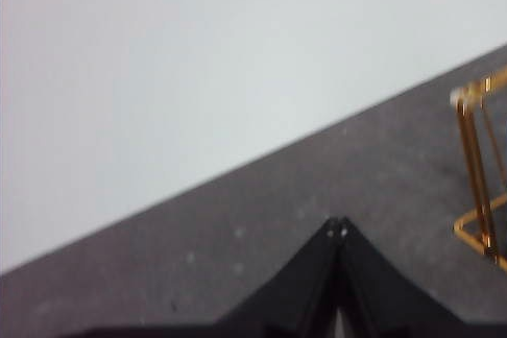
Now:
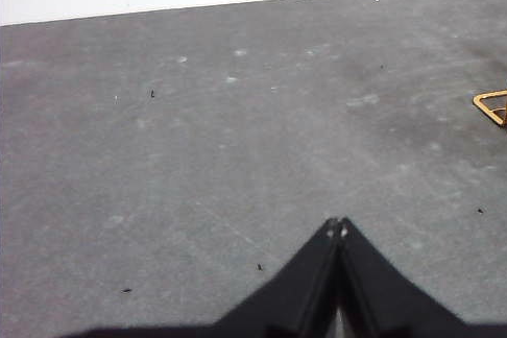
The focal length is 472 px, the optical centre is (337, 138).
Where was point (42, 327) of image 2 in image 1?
out of view
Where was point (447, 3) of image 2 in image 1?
[406, 119]
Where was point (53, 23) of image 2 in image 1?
[67, 247]
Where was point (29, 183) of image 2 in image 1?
out of view
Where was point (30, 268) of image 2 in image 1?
out of view
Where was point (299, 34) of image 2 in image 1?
[287, 194]
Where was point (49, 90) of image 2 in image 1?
hidden
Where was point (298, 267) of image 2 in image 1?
on the gripper
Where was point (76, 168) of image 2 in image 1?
out of view
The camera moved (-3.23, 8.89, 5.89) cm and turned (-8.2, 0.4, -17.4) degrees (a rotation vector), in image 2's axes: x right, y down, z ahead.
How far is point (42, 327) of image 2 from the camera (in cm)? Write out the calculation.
In image 1: out of view, so can't triangulate
Depth by eye ≈ 24.2 cm
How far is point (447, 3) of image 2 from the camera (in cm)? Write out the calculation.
In image 1: (406, 119)
Lens distortion: small
Corrected for the turn = (406, 119) rotated by (8.2, -0.4, 17.4) degrees = (416, 73)
Disparity in y = 73 - 3 = 70 px
Pixels from centre = 73 - 138 = -65 px
Depth = (focal length * move down - pixels from centre * move ahead) / disparity = (472 * 8.89 - (-65) * 5.89) / 70 = (4196.08 - (-382.85)) / 70 = 4578.93 / 70 = 65.4 cm
